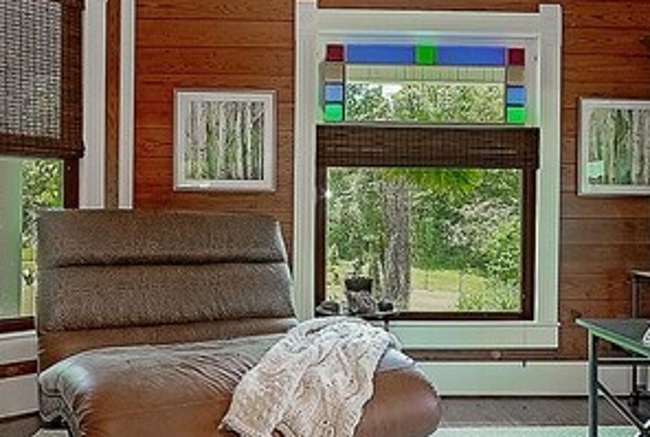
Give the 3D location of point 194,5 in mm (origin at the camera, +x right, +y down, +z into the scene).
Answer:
(-718, -1185, 4470)

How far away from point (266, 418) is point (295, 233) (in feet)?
6.71

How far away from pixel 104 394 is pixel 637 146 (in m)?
3.29

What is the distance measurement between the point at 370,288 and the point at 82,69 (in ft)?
6.29

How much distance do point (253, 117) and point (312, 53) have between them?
0.49m

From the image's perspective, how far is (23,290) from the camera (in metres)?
4.26

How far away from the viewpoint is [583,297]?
14.7ft

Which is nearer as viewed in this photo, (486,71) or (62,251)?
(62,251)

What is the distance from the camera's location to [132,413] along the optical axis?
241 cm

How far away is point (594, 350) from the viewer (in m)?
2.66

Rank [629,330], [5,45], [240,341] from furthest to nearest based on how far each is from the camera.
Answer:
[5,45], [240,341], [629,330]

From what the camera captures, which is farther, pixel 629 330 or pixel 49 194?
pixel 49 194

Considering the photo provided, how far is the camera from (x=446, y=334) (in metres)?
4.50

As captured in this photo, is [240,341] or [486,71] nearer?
[240,341]

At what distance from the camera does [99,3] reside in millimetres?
4361

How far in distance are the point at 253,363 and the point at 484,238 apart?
214cm

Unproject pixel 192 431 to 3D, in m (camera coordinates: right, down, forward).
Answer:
(-0.40, 0.65, 2.45)

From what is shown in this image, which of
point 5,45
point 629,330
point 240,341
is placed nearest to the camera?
point 629,330

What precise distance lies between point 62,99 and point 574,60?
9.20 ft

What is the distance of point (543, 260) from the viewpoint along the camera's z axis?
447cm

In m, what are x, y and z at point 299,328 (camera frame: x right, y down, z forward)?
(-0.10, 0.45, 3.28)

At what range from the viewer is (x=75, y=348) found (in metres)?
3.37

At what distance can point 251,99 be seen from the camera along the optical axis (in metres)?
4.47
